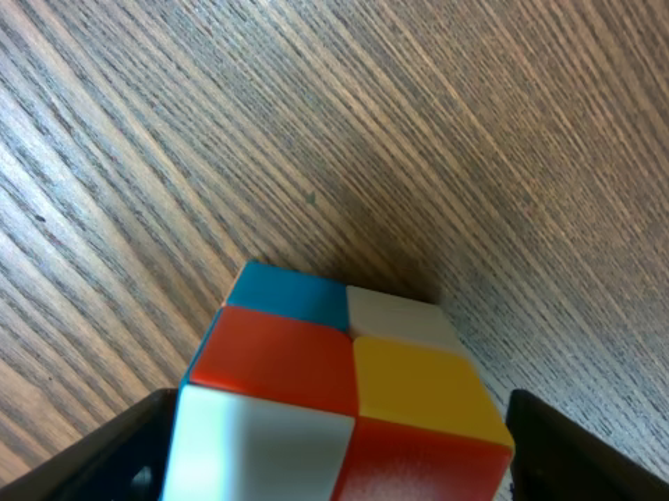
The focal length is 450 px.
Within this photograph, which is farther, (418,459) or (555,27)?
(555,27)

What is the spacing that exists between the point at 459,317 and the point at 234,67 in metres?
0.079

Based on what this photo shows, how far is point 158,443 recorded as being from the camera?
3.36 inches

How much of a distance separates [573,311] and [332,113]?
0.256 ft

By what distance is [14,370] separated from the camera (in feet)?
0.391

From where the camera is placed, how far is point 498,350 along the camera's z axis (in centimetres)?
11.7

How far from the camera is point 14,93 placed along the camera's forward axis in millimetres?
99

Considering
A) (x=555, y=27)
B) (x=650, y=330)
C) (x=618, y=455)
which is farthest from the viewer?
(x=650, y=330)

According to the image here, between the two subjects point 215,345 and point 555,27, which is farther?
point 555,27

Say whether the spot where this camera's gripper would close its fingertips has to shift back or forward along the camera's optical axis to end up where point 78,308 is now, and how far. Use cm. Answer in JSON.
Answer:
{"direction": "forward", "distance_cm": 1.9}

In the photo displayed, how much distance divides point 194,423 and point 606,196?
101 mm

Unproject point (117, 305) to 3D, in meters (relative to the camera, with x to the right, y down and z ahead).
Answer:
(-0.054, 0.014, 0.114)

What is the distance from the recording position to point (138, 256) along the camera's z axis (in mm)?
110

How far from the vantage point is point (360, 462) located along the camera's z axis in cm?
6.7

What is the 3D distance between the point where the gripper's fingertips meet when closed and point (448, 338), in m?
0.027

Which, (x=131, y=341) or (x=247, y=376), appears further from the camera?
(x=131, y=341)

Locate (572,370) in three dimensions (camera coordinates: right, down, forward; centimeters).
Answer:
(6.4, 3.2, 11.9)

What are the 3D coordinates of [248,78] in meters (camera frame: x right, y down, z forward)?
(-0.018, -0.037, 0.098)

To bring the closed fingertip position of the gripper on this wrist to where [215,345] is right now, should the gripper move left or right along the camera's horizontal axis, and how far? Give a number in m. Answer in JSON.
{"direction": "left", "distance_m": 0.021}

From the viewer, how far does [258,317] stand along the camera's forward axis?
84 millimetres

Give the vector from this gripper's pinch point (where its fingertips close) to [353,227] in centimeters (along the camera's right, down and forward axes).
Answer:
(0.3, -3.9, 1.2)

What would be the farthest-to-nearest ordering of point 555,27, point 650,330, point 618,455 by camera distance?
1. point 650,330
2. point 555,27
3. point 618,455

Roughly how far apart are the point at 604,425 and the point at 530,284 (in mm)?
50

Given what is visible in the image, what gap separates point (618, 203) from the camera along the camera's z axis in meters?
0.106

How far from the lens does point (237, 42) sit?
96 millimetres

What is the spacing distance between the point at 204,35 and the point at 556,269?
0.321 feet
